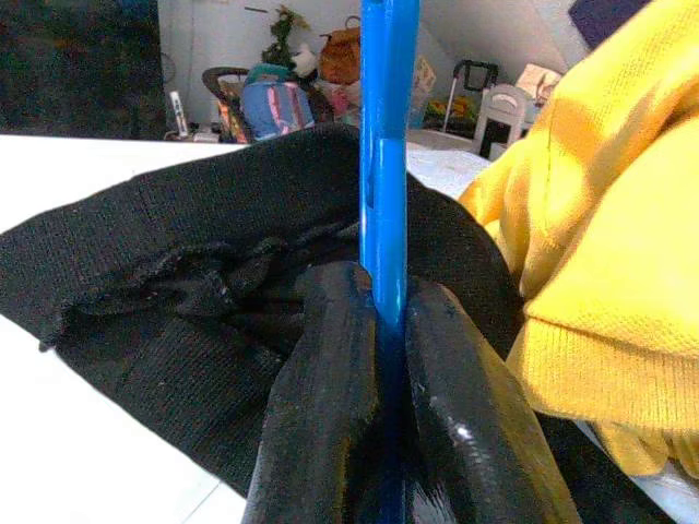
**The spot at column 91, row 480 is how far from the camera in inches? Leave out the unit.**
6.9

**I need to know: is the spot at column 649, row 472 nearer the camera than the spot at column 36, row 453 is? Answer yes or no.**
no

**Could you check which is nearer to the camera, the spot at column 417, row 349 or the spot at column 76, row 366?**
spot at column 417, row 349

**Kindly provide the distance between the spot at column 649, row 472 and the spot at column 76, row 366. Measure in inches. Leave out the unit.**
10.3

**Depth to the spot at column 618, row 99, please. Measure in inches. Leave out the unit.**
5.0

**Roughly how far is the spot at column 36, row 453 from the spot at column 417, row 349 in the actual scene in inches? Leave out the unit.**
7.5

**What's the depth of the spot at column 142, row 481 in this frame in inches? Leave out the unit.**
6.9

